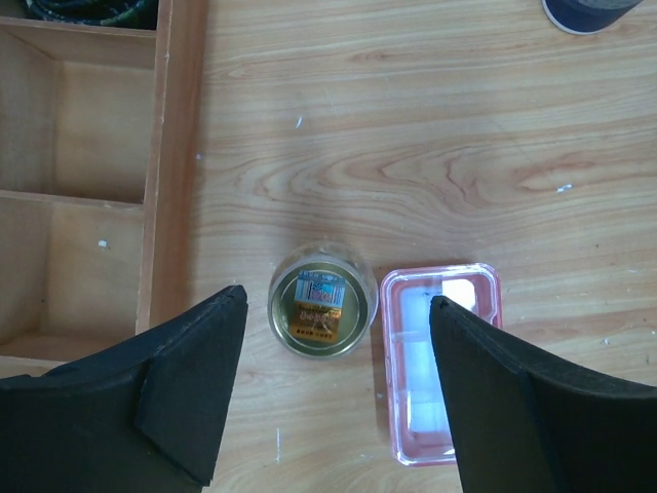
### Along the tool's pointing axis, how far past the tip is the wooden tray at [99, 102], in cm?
13.9

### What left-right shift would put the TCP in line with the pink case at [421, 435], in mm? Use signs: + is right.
+52

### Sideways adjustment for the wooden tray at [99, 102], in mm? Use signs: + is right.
-146

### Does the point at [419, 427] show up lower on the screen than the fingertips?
yes

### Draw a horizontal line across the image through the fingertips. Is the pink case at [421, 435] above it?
no

